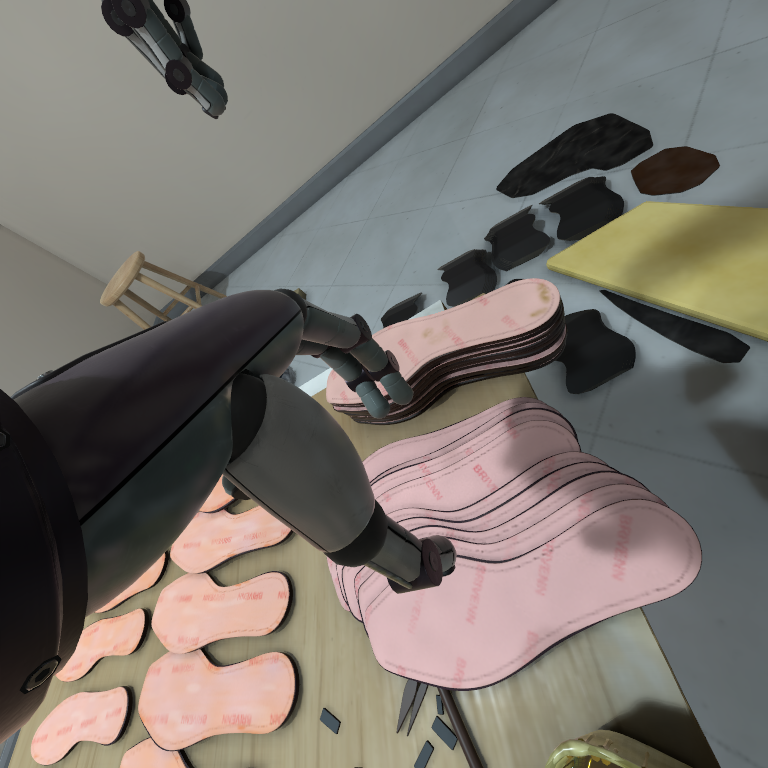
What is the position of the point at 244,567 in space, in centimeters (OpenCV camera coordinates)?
(-16.8, 22.2, 41.5)

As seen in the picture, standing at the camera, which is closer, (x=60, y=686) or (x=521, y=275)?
(x=60, y=686)

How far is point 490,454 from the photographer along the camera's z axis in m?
0.29

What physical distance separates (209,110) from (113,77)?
1.78 m

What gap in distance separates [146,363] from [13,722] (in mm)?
52

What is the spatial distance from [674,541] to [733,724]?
0.45 metres

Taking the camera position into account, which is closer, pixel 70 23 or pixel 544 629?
pixel 544 629

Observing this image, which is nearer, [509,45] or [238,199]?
[509,45]

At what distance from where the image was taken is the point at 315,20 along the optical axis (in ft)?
4.27

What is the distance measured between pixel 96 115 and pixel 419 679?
215.3 cm

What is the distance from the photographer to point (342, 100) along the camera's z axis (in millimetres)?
1506

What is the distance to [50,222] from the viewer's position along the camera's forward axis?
1723mm

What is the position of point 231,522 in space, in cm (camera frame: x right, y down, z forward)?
(-20.0, 18.2, 45.2)

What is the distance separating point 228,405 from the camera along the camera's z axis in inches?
2.97

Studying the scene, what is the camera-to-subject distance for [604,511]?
0.755 feet

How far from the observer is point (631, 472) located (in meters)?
0.57

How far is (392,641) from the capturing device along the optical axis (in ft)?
0.88

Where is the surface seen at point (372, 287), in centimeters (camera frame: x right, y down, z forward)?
(-4.0, -33.9, 120.6)

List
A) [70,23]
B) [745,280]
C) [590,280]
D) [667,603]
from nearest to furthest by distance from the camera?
[667,603] < [745,280] < [590,280] < [70,23]

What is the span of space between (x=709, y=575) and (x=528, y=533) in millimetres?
439

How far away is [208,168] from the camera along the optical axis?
5.369 feet

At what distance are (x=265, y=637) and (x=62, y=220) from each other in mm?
2293

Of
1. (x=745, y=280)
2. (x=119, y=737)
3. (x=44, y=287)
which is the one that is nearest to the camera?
(x=119, y=737)
